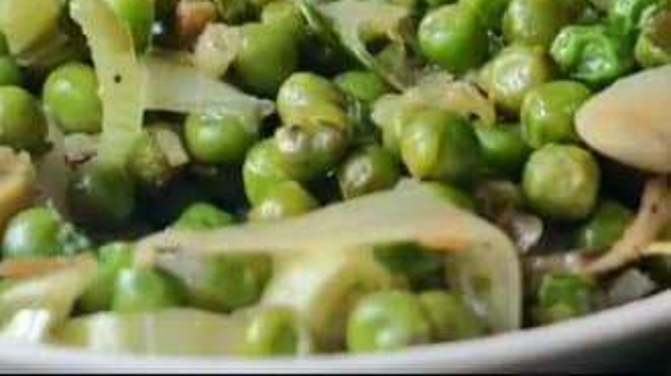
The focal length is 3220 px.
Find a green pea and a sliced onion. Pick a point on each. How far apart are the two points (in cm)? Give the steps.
Green pea: pixel (440, 147), depth ≈ 33.1 cm
Sliced onion: pixel (367, 230), depth ≈ 31.9 cm
Gap in the image plane ≈ 1.1 cm
Depth gap = 33.1 - 31.9 = 1.2 cm
Straight-line distance = √(gap in the image plane² + depth gap²) = √(1.1² + 1.2²) = 1.6 cm
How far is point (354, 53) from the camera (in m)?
0.357
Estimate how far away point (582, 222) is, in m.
0.334
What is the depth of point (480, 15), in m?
0.360
